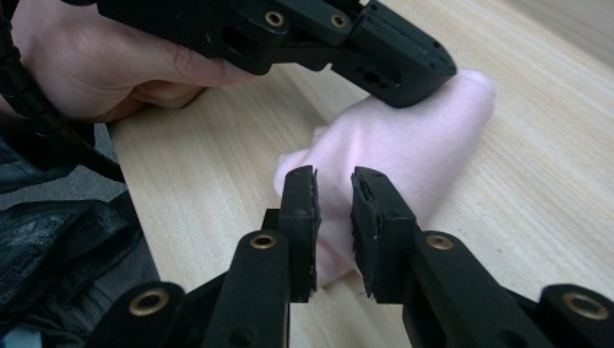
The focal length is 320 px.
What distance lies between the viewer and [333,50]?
0.103 meters

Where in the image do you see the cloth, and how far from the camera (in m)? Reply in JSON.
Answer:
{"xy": [394, 141], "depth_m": 0.116}

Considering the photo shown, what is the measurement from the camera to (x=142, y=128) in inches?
6.54

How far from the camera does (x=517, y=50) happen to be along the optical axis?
0.495 ft

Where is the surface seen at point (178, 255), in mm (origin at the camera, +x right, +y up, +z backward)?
(-55, -36, -136)

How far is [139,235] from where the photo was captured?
0.202 m

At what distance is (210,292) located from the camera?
0.061m

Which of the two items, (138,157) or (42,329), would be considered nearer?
(138,157)

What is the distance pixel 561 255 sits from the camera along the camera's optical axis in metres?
0.115

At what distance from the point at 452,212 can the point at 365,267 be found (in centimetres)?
6.4

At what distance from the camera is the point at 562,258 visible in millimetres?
115

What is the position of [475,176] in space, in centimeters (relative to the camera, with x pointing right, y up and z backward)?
(7.1, -0.1, -13.1)

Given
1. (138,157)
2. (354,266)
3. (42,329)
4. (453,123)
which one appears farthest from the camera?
(42,329)

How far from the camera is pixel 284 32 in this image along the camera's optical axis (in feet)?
0.290

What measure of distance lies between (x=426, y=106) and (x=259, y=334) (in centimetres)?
10.2

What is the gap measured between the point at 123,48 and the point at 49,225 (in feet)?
0.383

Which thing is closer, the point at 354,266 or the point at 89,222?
the point at 354,266

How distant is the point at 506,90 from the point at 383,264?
0.119m
